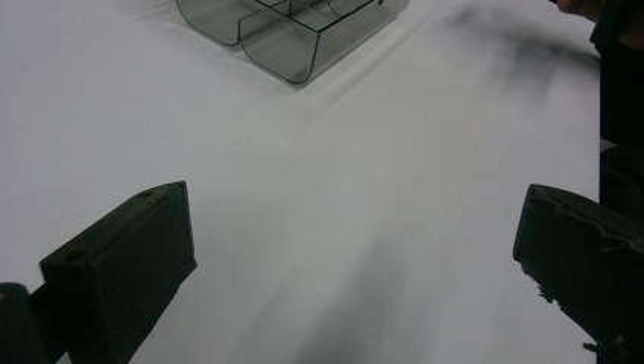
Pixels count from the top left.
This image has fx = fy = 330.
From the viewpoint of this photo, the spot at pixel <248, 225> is 16.0 cm away.
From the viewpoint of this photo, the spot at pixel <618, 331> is 6.0 cm away.
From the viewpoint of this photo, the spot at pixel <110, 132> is 17.6 cm away.
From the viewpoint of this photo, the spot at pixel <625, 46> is 35.8 cm away.
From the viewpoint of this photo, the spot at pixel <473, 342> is 14.8 cm away.
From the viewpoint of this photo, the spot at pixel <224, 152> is 18.4 cm away.
